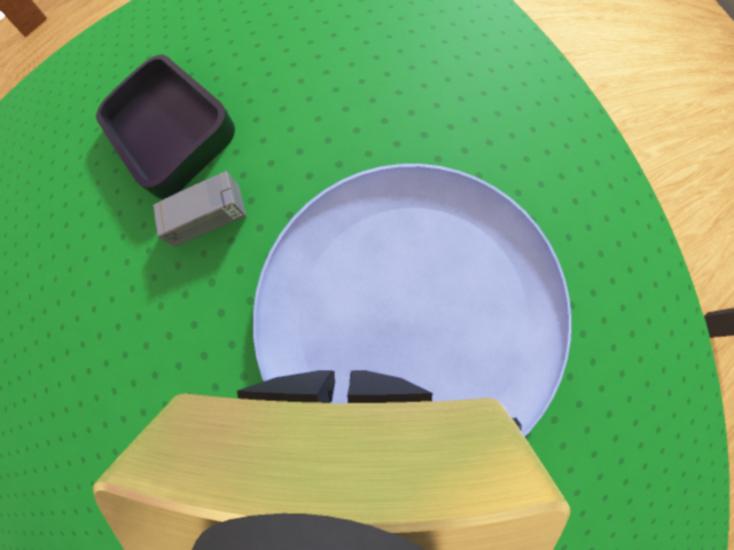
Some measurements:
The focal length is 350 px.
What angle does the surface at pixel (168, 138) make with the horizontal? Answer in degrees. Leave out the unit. 0
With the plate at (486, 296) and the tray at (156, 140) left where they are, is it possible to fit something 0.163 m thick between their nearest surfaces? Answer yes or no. No
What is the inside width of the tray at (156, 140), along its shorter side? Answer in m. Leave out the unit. 0.065
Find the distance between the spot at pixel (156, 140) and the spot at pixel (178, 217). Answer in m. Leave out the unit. 0.082
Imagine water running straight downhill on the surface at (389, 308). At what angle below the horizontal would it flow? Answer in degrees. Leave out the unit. 0
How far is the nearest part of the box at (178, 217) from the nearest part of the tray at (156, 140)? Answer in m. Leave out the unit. 0.014
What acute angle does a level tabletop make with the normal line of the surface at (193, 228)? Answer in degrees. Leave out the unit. 1
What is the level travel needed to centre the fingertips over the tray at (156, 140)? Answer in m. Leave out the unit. 0.215
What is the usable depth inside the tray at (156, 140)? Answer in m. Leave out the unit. 0.015
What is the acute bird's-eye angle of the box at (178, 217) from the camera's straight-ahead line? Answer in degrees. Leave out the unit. 73
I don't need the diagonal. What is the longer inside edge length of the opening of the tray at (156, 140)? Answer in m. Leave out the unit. 0.111
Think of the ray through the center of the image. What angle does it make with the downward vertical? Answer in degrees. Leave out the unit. 11
